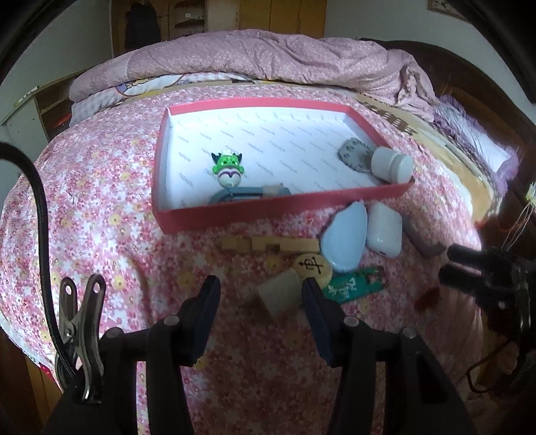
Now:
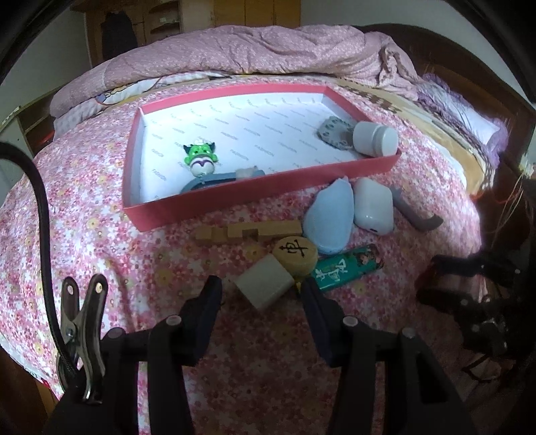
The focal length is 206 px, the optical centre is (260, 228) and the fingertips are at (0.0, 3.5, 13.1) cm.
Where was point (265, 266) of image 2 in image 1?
[282, 278]
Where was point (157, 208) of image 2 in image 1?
[187, 215]
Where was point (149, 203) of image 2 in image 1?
[180, 209]
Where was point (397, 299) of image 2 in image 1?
[397, 318]
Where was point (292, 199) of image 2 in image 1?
[311, 218]
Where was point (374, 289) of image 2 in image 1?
[377, 307]
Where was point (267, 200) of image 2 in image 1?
[289, 216]
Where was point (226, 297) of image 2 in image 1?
[244, 304]
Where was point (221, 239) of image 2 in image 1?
[245, 250]
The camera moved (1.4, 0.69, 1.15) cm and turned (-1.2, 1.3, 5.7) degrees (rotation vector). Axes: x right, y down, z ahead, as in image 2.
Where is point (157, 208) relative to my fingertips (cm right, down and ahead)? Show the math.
In image 1: (187, 215)
Lens distortion: too large to triangulate
Estimated depth ≈ 13.2 cm
Right of the camera ≈ -7.2 cm
Down from the camera ≈ -1.4 cm
Offset = (right, down, depth) - fingertips = (-7.2, -1.4, 13.2) - (0.0, 3.5, 13.1) = (-7.2, -4.9, 0.1) cm
Between the fingers? no
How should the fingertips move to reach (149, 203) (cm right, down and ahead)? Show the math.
In image 1: (180, 209)
Lens distortion: too large to triangulate
Estimated depth ≈ 12.5 cm
Right of the camera ≈ -7.5 cm
Down from the camera ≈ -1.7 cm
Offset = (right, down, depth) - fingertips = (-7.5, -1.7, 12.5) - (0.0, 3.5, 13.1) = (-7.5, -5.2, -0.6) cm
Between the fingers? no
